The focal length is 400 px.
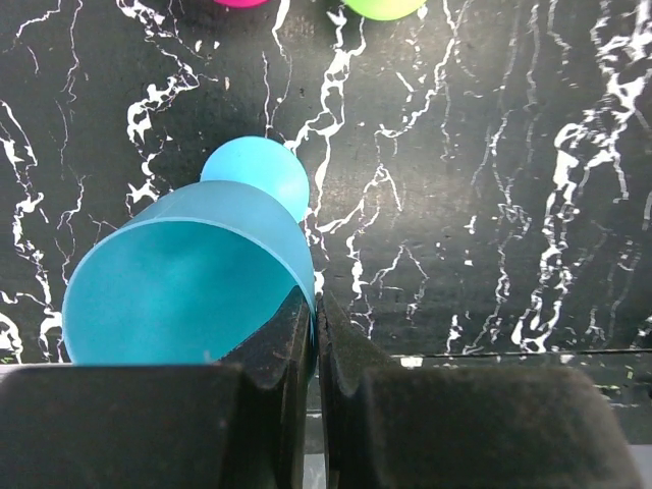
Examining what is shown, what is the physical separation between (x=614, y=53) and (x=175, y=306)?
0.34 m

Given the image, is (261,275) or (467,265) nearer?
(261,275)

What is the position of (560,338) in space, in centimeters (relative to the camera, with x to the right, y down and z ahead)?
(23.4, 8.9, 38.3)

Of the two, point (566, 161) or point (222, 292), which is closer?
point (222, 292)

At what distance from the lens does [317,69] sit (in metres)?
0.27

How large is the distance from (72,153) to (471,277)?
327 millimetres

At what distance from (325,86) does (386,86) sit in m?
0.04

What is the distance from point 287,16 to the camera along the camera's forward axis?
0.26 m

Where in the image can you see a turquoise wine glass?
(194, 285)

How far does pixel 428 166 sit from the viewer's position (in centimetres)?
30.5

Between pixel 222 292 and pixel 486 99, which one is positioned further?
pixel 486 99

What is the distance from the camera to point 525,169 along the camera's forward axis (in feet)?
1.03

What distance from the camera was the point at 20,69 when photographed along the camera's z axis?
0.26 m

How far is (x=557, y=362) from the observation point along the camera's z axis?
39.6cm

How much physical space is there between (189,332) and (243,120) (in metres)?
0.17

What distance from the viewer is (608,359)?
40.0cm

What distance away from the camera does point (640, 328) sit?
387 millimetres

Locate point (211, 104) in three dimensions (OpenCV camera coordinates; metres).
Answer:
(-0.074, -0.098, 0.274)
